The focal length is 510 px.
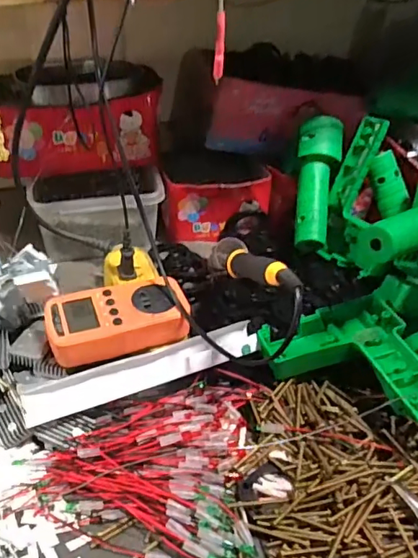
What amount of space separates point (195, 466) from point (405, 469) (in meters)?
0.163

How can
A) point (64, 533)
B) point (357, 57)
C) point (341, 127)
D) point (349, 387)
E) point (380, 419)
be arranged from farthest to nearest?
1. point (357, 57)
2. point (341, 127)
3. point (349, 387)
4. point (380, 419)
5. point (64, 533)

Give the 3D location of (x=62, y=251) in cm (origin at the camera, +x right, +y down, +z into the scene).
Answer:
(-18.8, -3.3, 62.8)

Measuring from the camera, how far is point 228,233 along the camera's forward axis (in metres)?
0.671

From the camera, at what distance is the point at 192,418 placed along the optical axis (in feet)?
1.385

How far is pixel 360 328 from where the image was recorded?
498mm

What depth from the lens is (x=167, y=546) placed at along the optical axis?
13.76 inches

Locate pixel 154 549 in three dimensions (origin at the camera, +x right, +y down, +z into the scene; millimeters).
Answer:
(-40, 198, 348)

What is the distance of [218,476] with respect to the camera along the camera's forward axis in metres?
0.398

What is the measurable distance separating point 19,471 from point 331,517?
0.799ft

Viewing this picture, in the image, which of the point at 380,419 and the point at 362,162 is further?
the point at 362,162

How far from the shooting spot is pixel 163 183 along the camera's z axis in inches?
25.21

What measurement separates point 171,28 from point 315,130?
260 mm

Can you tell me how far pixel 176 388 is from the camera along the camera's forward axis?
0.474 m

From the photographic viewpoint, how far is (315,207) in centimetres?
61.3

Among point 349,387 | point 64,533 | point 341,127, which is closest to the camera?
point 64,533

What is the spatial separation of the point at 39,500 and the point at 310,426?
0.758ft

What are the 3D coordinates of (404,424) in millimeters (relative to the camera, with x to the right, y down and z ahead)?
(161, 126, 447)

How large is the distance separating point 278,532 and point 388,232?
246 mm

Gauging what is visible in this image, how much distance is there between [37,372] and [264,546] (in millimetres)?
237

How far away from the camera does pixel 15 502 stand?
36.1 cm

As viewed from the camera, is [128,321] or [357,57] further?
[357,57]

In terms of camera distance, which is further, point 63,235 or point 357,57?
point 357,57
